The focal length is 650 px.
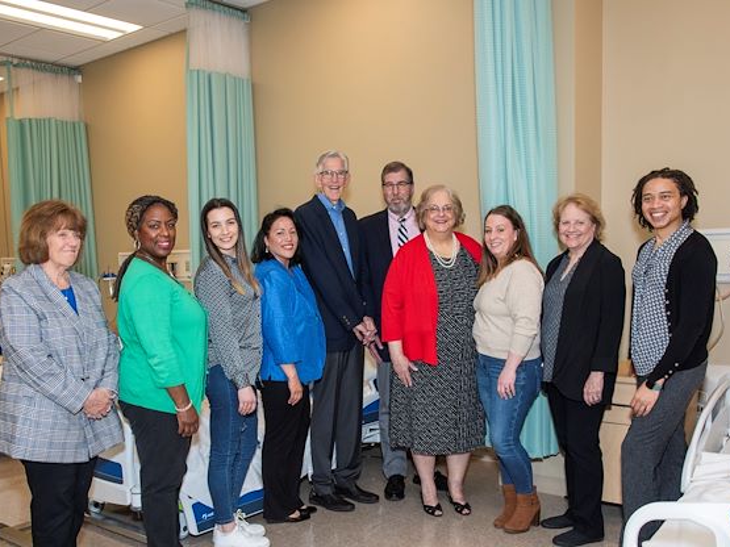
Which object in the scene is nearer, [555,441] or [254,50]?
[555,441]

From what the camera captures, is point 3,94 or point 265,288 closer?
point 265,288

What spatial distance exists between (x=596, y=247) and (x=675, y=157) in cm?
95

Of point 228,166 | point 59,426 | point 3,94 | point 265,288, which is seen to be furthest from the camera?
point 3,94

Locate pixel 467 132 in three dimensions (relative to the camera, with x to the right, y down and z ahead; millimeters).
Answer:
(570, -789, 3642)

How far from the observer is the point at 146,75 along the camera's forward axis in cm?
523

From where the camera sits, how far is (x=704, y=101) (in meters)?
3.13

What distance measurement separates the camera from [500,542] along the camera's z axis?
107 inches

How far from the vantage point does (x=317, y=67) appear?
4286 millimetres

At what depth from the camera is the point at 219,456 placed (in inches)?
103

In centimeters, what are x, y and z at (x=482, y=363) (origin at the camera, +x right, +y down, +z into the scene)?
(51, 39, 285)

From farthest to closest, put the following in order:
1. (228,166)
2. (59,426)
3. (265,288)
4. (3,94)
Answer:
1. (3,94)
2. (228,166)
3. (265,288)
4. (59,426)

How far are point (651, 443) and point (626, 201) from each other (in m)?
1.41

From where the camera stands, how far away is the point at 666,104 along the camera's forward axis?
10.6 feet

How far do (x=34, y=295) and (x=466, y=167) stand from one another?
2425mm

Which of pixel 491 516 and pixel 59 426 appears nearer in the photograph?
pixel 59 426

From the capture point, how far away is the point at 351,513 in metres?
3.06

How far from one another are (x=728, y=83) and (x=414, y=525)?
2.48 metres

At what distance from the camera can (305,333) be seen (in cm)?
283

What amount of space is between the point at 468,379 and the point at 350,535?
2.82 ft

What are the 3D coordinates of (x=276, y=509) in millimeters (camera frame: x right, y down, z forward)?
(-401, 1072, 2914)

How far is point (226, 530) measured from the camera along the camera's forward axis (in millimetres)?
2636

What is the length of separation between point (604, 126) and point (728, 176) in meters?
0.62
